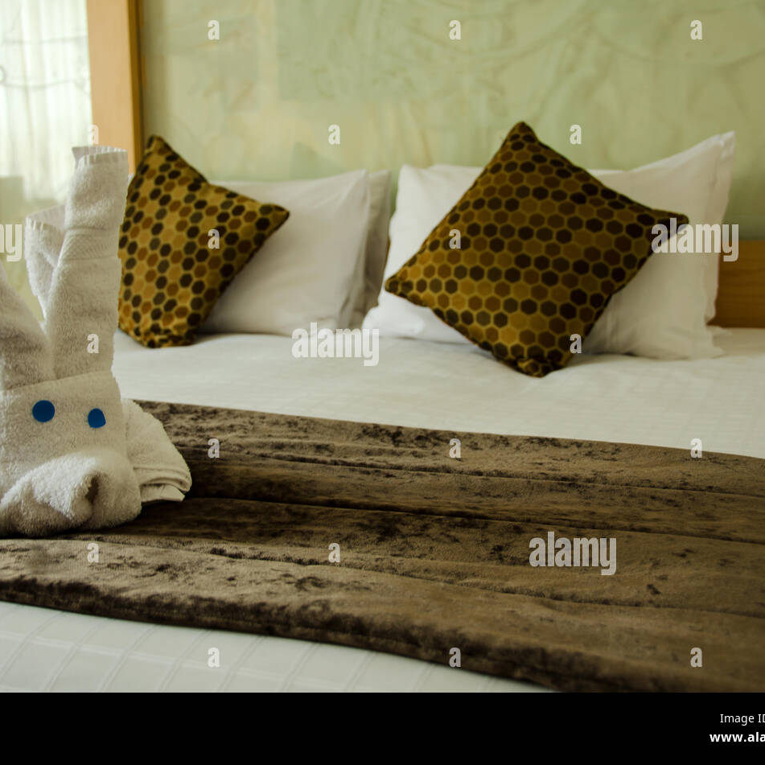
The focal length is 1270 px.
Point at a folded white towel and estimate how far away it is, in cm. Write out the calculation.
Position in the image: (27, 372)
Endpoints: (43, 532), (74, 153)
Size in pixels = sqrt((74 - 43)^2 + (532 - 153)^2) = 380 px
Actual size ≈ 43.1 cm
Depth = focal length * actual size / size in pixels = 1270 * 43.1 / 380 = 144.0 cm
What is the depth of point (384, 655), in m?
1.233
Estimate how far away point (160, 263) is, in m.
2.419
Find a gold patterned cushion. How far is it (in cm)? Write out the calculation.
Position in the image: (530, 256)
Endpoints: (433, 310), (628, 198)
Size in pixels = sqrt((628 - 433)^2 + (310 - 198)^2) = 225 px
Actual size ≈ 38.2 cm
Depth = focal length * actual size / size in pixels = 1270 * 38.2 / 225 = 215.6 cm
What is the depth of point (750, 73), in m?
2.405
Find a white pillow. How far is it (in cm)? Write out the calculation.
Position in the image: (627, 311)
Endpoints: (388, 258), (715, 258)
Size in pixels = 715 - 388 = 327 px
Actual size ≈ 58.2 cm
Depth = focal length * actual size / size in pixels = 1270 * 58.2 / 327 = 226.0 cm
